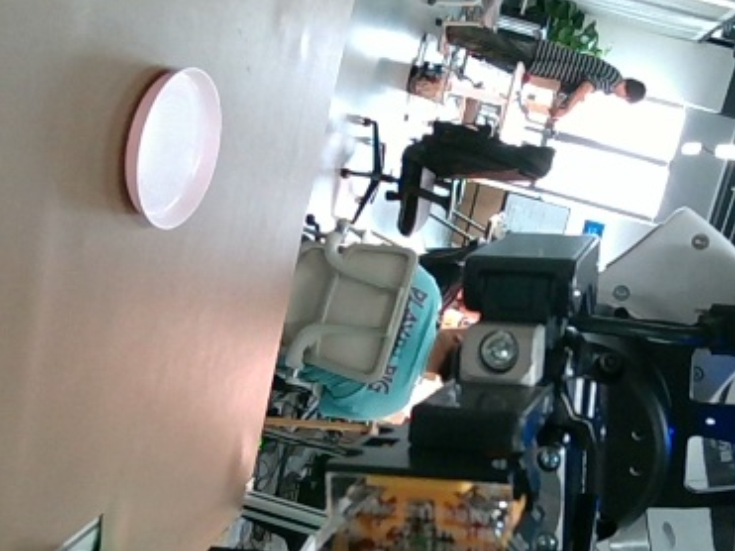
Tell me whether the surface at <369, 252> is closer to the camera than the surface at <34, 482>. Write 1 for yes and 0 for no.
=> 0
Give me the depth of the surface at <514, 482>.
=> Roughly 13.7 centimeters.
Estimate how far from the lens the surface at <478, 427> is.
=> It's 15.1 centimeters away.
